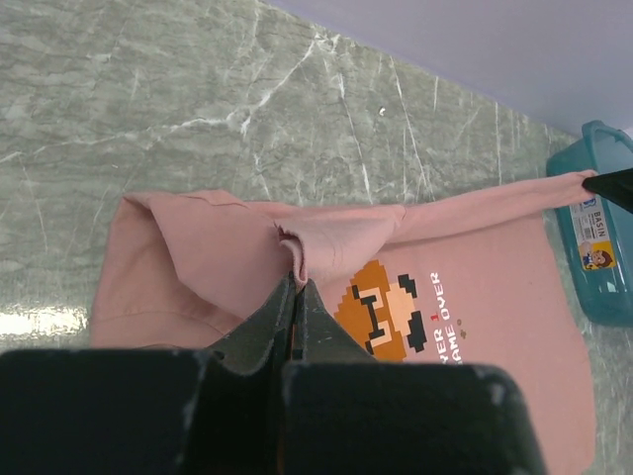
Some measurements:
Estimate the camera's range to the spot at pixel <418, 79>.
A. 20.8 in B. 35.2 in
A
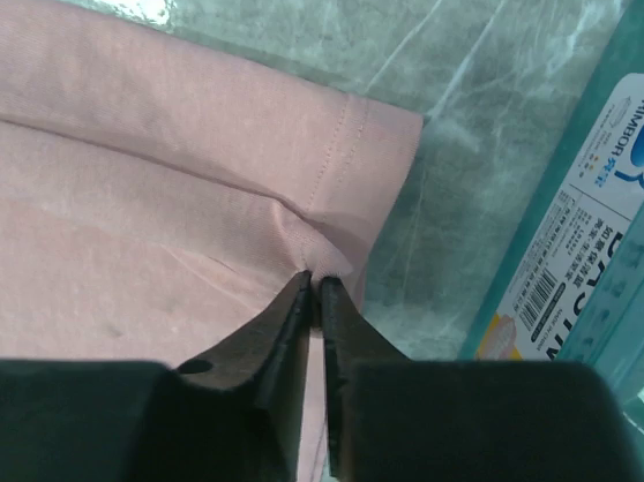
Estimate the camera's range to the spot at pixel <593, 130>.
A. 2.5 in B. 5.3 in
B
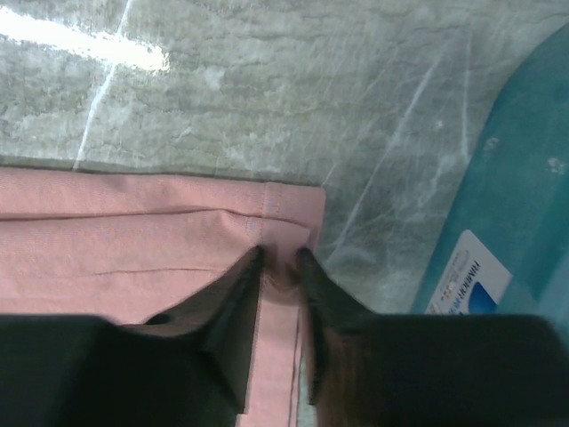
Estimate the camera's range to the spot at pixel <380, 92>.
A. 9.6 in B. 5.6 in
B
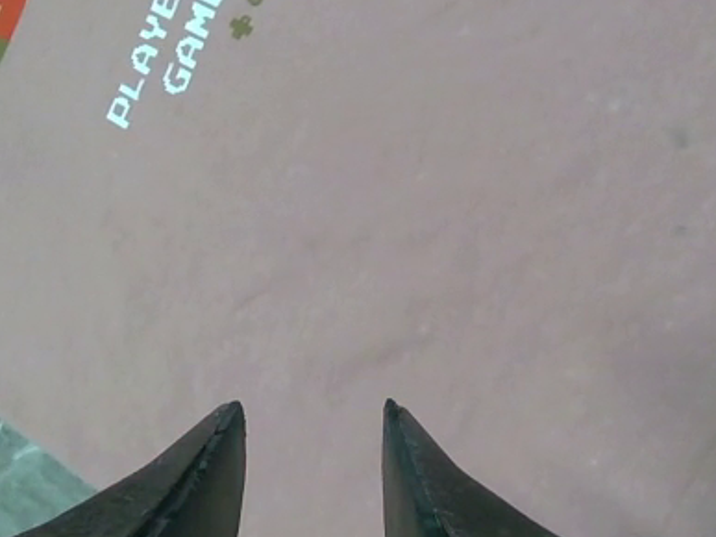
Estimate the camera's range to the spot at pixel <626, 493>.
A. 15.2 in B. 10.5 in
B
